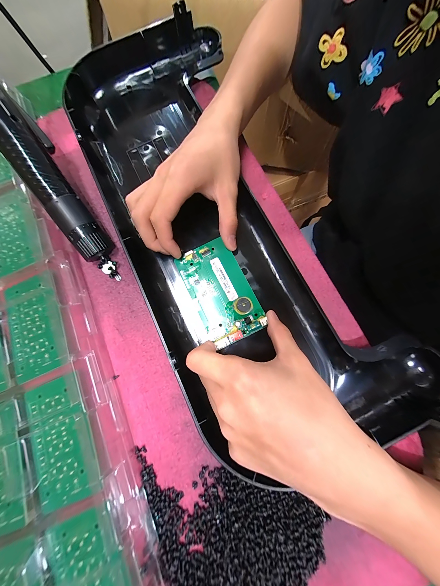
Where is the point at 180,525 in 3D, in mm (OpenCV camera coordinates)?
(-35, 202, 184)

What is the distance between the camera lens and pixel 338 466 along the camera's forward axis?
0.121m

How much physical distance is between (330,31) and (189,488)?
463mm

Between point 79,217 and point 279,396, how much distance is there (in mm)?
245

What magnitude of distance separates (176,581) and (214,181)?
34.2 centimetres

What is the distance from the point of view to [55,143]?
0.917 ft

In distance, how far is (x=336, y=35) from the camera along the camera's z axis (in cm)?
21.4

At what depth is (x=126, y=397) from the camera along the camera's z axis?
0.691 feet

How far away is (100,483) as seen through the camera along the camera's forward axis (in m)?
0.182

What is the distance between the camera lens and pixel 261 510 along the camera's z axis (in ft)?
0.574

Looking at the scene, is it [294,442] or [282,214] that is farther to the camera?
[282,214]

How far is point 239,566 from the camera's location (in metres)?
0.166

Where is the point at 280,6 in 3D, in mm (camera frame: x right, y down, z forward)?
(69, -326, 241)

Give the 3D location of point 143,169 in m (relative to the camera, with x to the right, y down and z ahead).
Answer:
(-0.098, -0.160, 0.274)

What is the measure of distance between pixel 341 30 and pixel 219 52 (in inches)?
5.74

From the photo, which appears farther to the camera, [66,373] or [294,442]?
[66,373]

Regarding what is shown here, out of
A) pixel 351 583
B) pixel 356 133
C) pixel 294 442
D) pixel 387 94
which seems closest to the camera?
pixel 294 442

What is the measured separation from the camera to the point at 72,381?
8.12 inches

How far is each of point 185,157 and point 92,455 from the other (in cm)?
27.9

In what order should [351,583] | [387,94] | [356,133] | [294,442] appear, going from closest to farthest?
[294,442]
[351,583]
[387,94]
[356,133]

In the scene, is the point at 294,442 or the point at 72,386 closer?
the point at 294,442

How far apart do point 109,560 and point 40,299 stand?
0.238m

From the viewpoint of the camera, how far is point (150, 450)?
0.653ft
